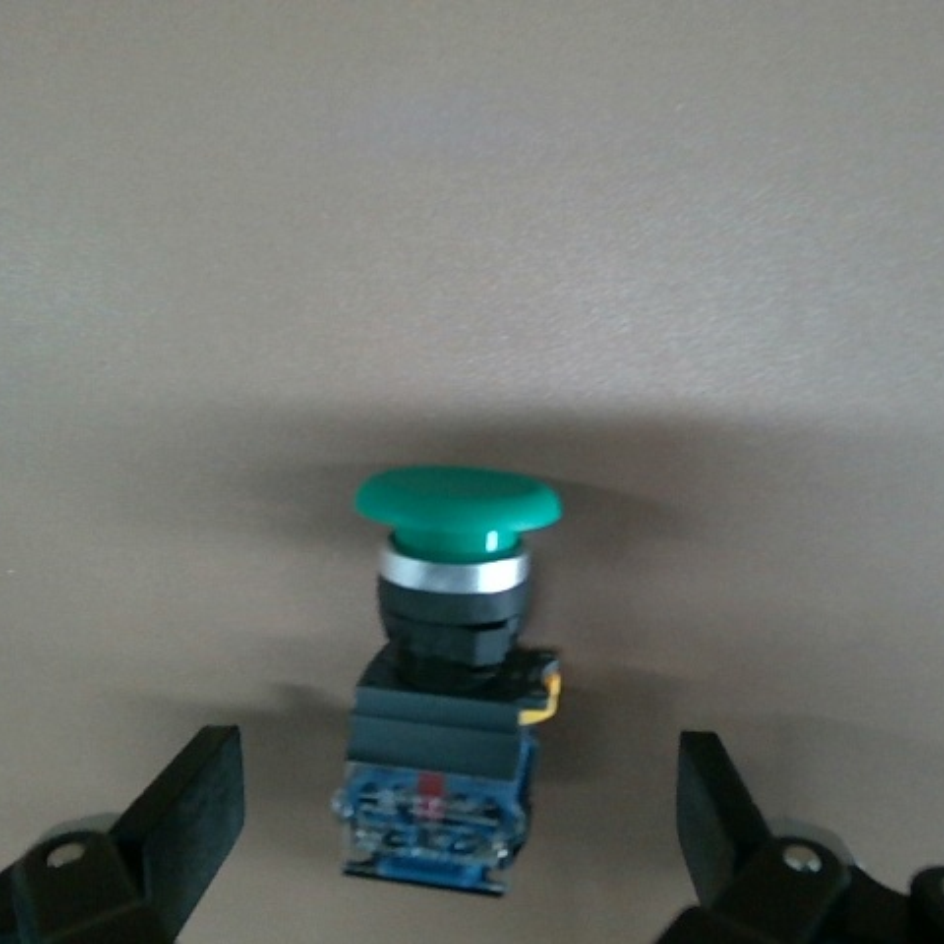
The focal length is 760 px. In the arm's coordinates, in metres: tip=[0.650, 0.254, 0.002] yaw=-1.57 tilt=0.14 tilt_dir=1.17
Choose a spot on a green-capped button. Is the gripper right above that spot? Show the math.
Green-capped button: pixel (449, 512)
Where the gripper would land: (468, 752)
Gap right in the picture ~ 0.001 m
Gap up in the picture ~ 0.055 m
Picture right, in the arm's axes = (cos(yaw), sin(yaw)) = (cos(-1.57), sin(-1.57)) = (0.001, -1.000)
Picture up, in the arm's axes = (-sin(yaw), cos(yaw)) = (1.000, 0.001)
Move = gap right * picture right + gap up * picture up = 0.001 * (0.001, -1.000) + 0.055 * (1.000, 0.001) = (0.055, -0.001) m
Target = tip + move = (0.650, 0.254) + (0.055, -0.001) = (0.705, 0.253) m
Length of the move = sqrt(0.055**2 + (-0.001)**2) = 0.055 m
Lined up (within 0.02 m)? 0.055 >= 0.02, so no
